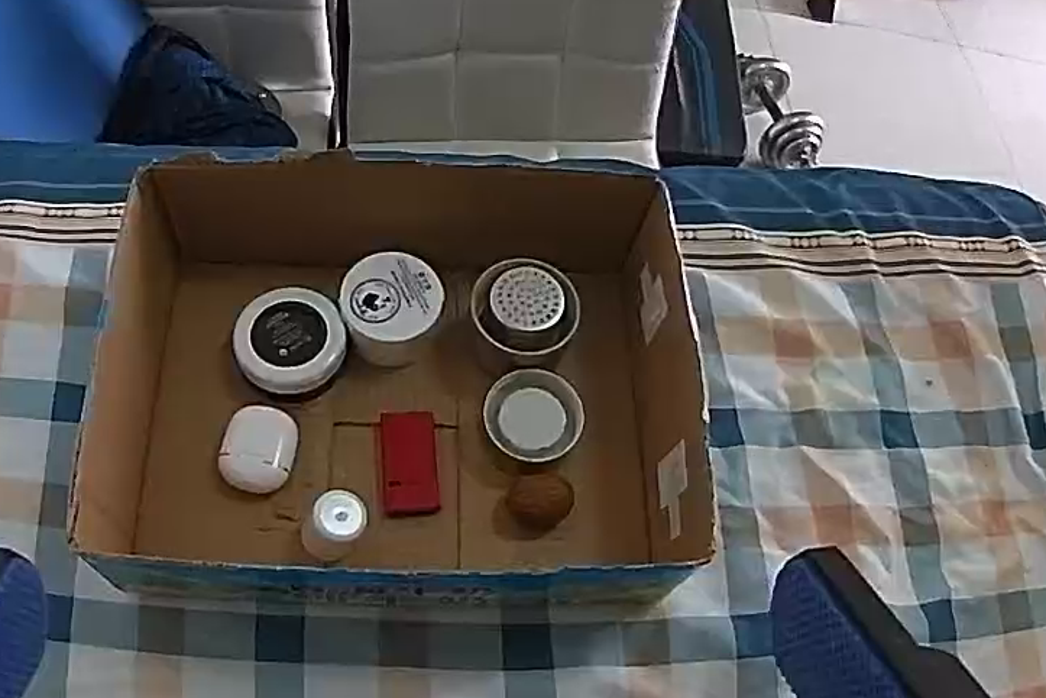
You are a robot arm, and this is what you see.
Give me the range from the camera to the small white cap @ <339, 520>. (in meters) 0.494 m
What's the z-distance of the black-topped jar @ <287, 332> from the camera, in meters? 0.576 m
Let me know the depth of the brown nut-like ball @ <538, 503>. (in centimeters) 52.3 cm
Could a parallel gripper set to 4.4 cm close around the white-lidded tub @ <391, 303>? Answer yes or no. no
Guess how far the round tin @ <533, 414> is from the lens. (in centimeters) 55.4 cm
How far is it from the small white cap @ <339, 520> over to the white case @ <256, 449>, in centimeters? 7.7 cm
